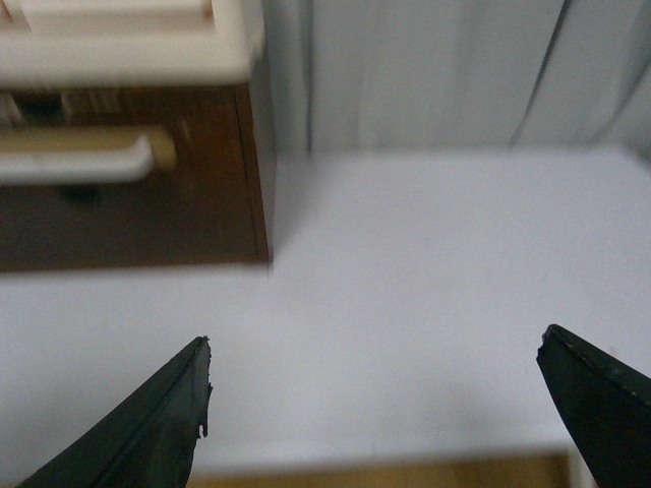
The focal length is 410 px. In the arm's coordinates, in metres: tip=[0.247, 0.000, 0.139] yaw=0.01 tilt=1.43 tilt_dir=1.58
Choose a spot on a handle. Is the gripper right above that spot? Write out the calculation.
Handle: pixel (70, 157)
Spot straight below the gripper: below the picture
Error right in the picture ≈ -0.223 m
Error up in the picture ≈ 0.243 m
Picture right, in the arm's axes = (cos(yaw), sin(yaw)) = (cos(0.01), sin(0.01)) = (1.000, 0.010)
Picture up, in the arm's axes = (-sin(yaw), cos(yaw)) = (-0.010, 1.000)
Move = error right * picture right + error up * picture up = -0.223 * (1.000, 0.010) + 0.243 * (-0.010, 1.000) = (-0.225, 0.241) m
New position = tip + move = (0.247, 0.000) + (-0.225, 0.241) = (0.022, 0.241) m
Distance to move = sqrt((-0.225)^2 + 0.241^2) = 0.330 m
Lined up (within 0.02 m)? 0.330 >= 0.02, so no
